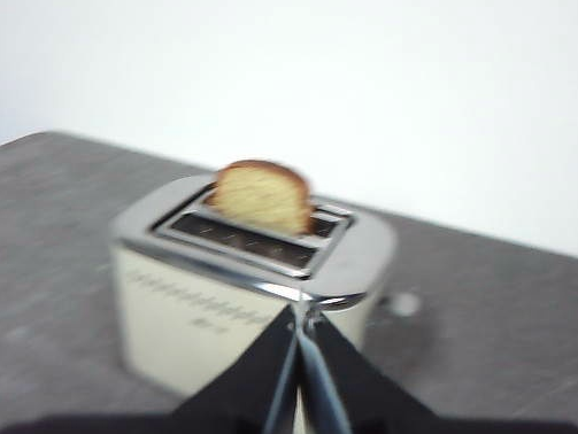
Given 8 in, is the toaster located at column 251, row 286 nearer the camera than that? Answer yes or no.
No.
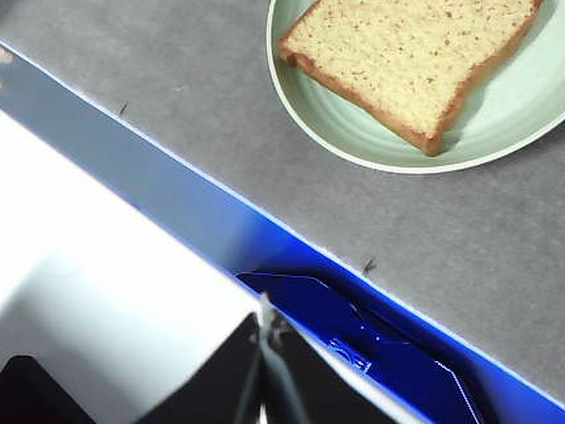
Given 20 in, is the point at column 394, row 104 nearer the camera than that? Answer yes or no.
Yes.
